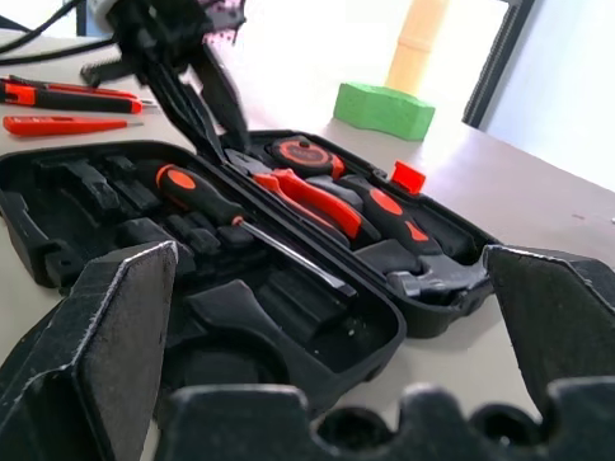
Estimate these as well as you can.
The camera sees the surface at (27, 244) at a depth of 240 mm.
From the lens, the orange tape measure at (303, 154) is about 435 mm away.
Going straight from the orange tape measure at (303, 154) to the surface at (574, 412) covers 395 mm.
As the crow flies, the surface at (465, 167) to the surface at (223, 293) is 446 mm.
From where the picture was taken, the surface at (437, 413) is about 51 mm away.
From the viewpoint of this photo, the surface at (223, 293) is 255 mm away.
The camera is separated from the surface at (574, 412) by 51 mm.
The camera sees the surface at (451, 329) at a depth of 318 mm.
